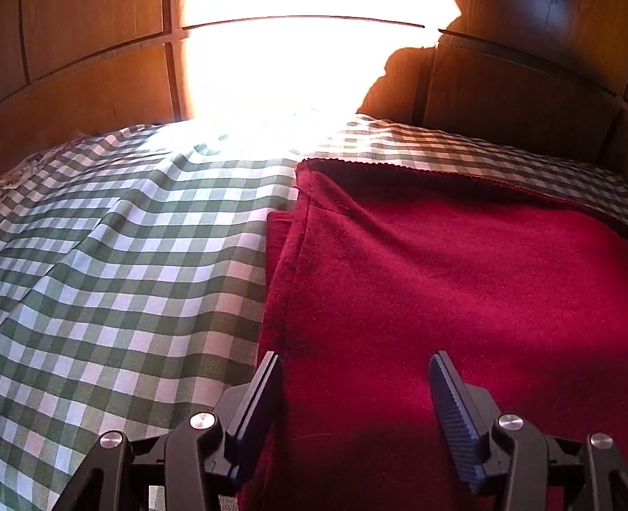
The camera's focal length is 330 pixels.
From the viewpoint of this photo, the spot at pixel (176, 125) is 0.45m away.
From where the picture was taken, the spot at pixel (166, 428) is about 0.14m away.
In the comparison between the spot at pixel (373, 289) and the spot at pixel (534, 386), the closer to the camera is the spot at pixel (534, 386).
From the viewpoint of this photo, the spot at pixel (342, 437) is 0.11m away.
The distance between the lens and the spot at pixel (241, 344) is 0.18m.
